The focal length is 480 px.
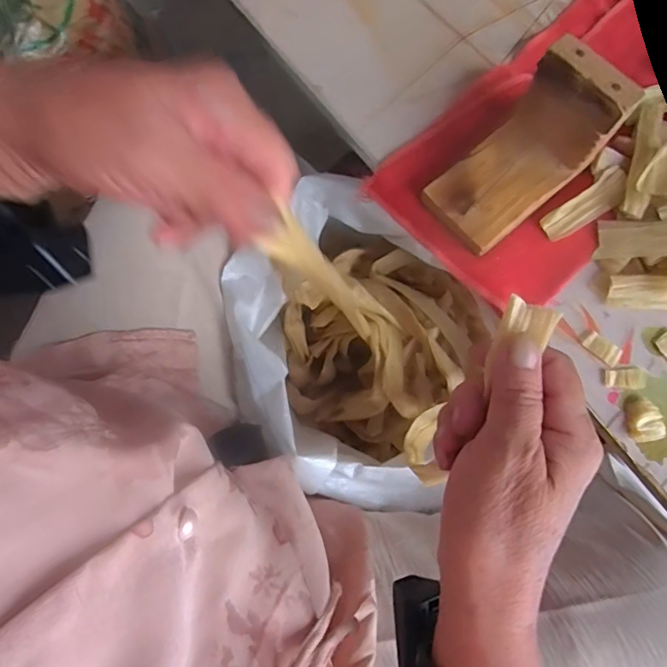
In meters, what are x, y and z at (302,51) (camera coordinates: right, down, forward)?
(-0.025, -0.228, 0.392)

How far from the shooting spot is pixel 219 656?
0.17 meters

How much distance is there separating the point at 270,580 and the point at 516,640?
0.342 feet

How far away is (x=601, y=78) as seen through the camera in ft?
0.92

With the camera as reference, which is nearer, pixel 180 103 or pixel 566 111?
pixel 180 103

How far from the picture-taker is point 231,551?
208 mm

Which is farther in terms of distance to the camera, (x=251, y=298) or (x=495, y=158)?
(x=251, y=298)

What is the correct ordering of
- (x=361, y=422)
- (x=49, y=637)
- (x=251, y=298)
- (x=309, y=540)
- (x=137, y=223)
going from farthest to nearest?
(x=361, y=422) → (x=251, y=298) → (x=137, y=223) → (x=309, y=540) → (x=49, y=637)

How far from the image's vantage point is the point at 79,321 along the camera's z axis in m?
0.41

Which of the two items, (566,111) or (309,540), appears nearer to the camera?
(566,111)

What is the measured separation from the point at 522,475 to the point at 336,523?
0.798 feet

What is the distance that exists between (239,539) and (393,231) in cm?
35.4

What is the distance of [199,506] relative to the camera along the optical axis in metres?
0.20

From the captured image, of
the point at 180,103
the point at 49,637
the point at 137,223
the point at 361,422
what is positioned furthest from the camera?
the point at 361,422

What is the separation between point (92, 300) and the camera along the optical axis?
409 mm

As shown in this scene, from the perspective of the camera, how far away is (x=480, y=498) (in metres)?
0.20

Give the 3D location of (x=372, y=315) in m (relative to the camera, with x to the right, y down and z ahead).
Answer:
(0.039, -0.018, 0.485)

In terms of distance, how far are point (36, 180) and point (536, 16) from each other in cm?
39.2

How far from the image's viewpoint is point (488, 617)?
0.642 ft

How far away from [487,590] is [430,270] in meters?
0.44

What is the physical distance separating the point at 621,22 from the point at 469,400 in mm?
351

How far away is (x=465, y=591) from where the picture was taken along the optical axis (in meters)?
0.20

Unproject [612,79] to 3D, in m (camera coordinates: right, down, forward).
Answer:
(0.161, -0.147, 0.279)
